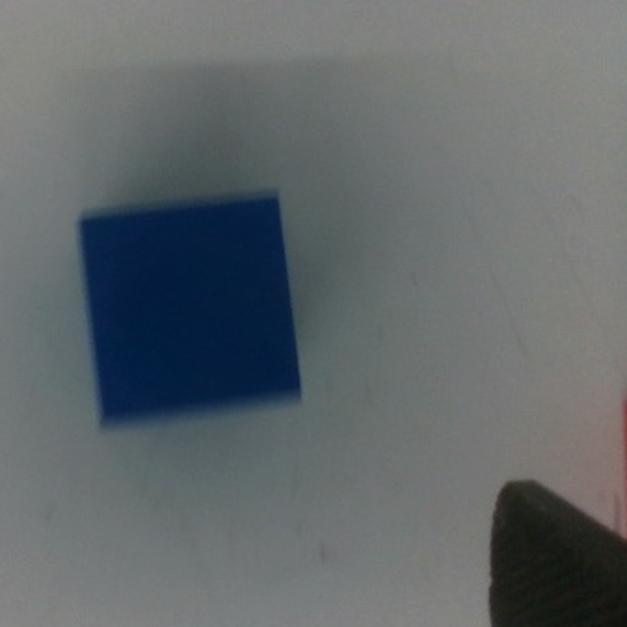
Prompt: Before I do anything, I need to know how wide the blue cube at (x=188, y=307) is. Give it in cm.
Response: Side to side, the width of the blue cube at (x=188, y=307) is about 4.9 cm.

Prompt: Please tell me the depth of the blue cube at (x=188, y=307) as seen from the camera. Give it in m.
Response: Measured from the camera, the blue cube at (x=188, y=307) is 0.201 m away.

